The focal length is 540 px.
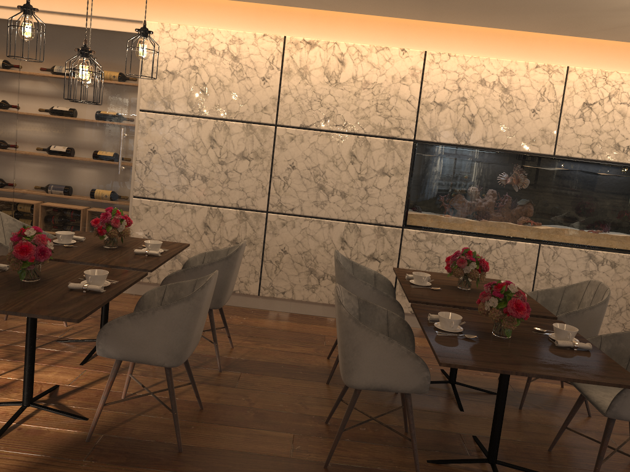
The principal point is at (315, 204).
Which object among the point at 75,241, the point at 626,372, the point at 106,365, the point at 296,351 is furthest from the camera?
the point at 296,351

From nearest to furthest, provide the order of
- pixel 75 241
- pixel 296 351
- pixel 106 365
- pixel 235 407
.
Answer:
1. pixel 235 407
2. pixel 106 365
3. pixel 75 241
4. pixel 296 351

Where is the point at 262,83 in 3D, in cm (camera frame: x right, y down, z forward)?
(-47, -108, 486)

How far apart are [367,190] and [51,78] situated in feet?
10.0

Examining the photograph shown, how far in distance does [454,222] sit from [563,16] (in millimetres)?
1936

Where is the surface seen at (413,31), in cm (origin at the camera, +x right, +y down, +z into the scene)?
(87, -152, 479)

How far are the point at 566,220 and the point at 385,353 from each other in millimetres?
3064

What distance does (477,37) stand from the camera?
4780mm

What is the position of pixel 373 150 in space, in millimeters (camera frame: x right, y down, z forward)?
(522, -480, 4887)

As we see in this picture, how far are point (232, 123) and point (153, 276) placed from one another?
1.61 meters

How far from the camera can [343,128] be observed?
4.87 metres

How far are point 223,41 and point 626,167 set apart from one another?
3.75m

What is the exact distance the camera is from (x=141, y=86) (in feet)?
16.1

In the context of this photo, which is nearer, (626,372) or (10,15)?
(626,372)

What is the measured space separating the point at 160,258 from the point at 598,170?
12.5 ft

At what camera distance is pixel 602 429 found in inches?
136

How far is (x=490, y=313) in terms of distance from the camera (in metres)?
2.75

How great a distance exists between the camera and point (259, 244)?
5.01m

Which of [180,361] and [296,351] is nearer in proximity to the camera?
[180,361]

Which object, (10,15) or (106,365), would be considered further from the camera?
(10,15)

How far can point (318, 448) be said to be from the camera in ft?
9.42

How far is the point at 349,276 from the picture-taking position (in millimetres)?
3571

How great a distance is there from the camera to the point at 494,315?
2718 millimetres
